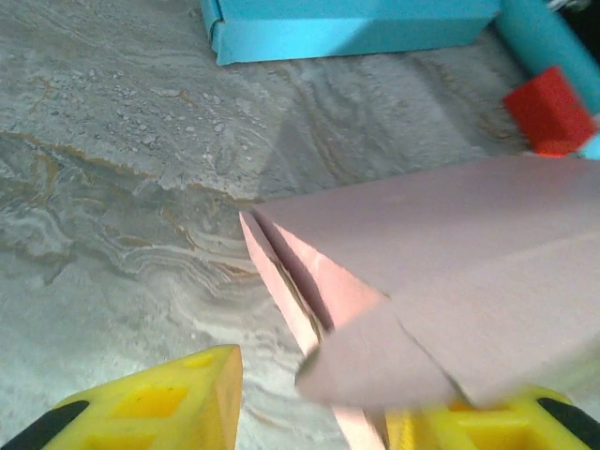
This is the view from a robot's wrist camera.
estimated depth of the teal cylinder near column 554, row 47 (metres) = 0.266
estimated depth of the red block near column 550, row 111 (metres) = 0.258
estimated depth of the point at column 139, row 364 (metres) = 0.181
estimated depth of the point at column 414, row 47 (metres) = 0.258
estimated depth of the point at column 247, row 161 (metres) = 0.213
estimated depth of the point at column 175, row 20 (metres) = 0.212
